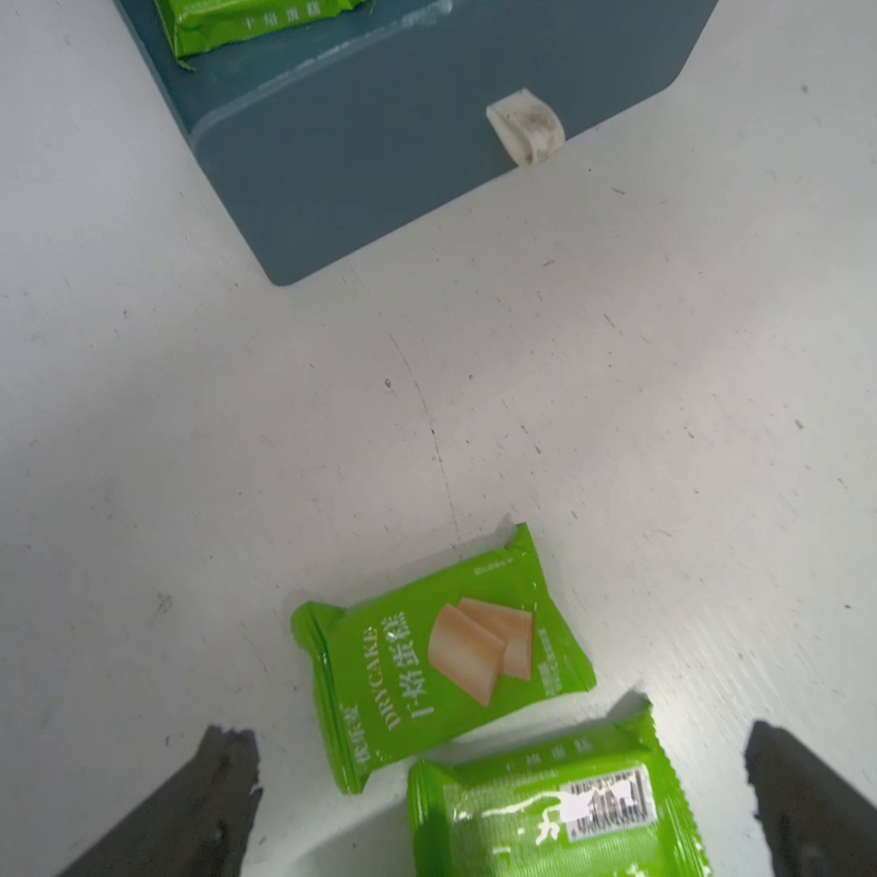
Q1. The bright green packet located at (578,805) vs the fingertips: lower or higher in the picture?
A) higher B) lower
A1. B)

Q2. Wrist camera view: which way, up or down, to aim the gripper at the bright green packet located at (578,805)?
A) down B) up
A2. A)

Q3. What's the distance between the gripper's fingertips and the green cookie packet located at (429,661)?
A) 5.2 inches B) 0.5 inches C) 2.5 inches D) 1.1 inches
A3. C)

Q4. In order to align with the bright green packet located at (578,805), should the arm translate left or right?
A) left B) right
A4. B)

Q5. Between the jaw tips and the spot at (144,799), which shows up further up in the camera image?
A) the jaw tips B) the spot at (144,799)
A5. A)

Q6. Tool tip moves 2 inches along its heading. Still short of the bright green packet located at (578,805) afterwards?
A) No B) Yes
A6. A)

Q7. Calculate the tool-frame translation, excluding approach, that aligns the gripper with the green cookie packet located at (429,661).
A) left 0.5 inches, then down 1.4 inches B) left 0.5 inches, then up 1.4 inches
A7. A)

